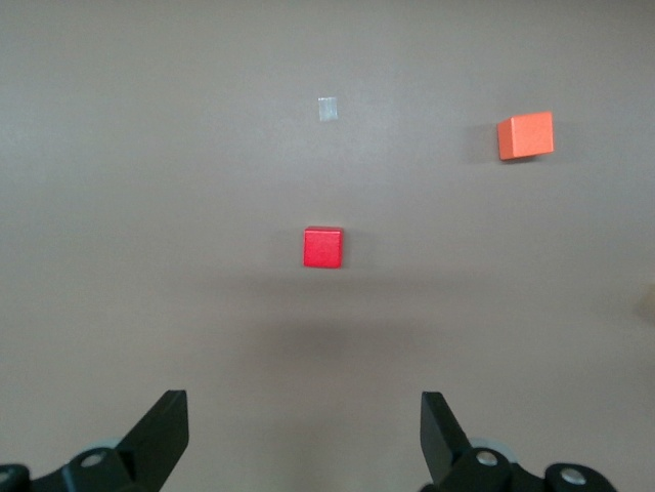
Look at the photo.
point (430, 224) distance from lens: 55 cm
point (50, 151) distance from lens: 56 cm
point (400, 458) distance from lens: 61 cm
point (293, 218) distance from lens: 56 cm
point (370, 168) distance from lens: 54 cm
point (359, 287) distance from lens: 57 cm
